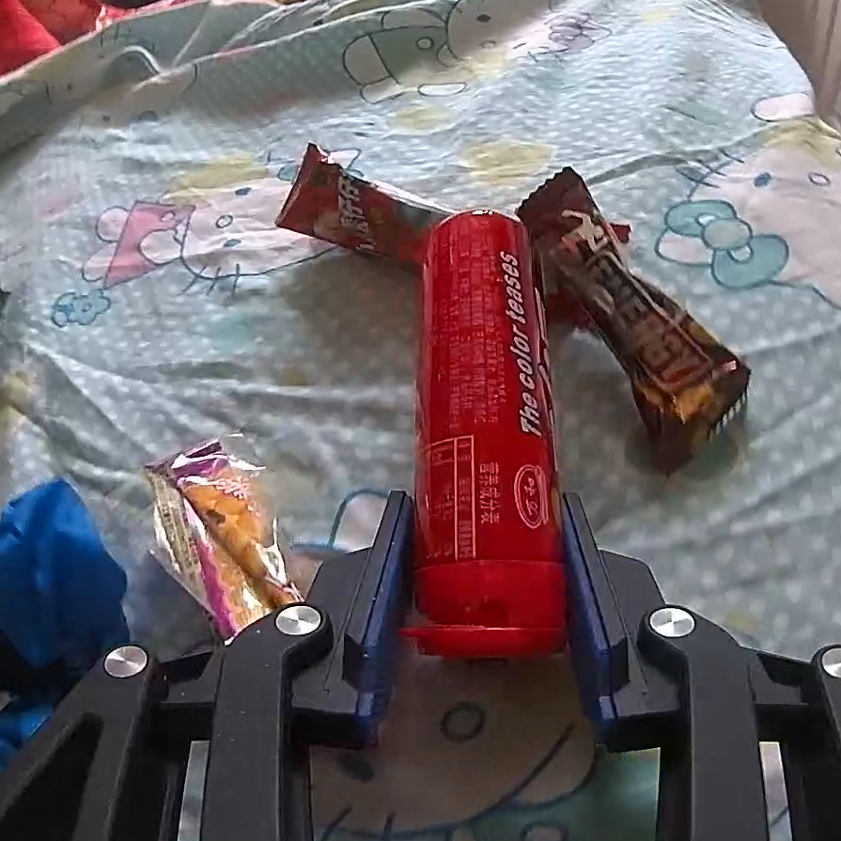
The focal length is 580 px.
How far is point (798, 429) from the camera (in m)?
0.131
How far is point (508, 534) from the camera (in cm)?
9.5
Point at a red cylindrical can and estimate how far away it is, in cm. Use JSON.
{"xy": [490, 591], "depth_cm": 9.0}
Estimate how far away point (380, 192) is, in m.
0.160
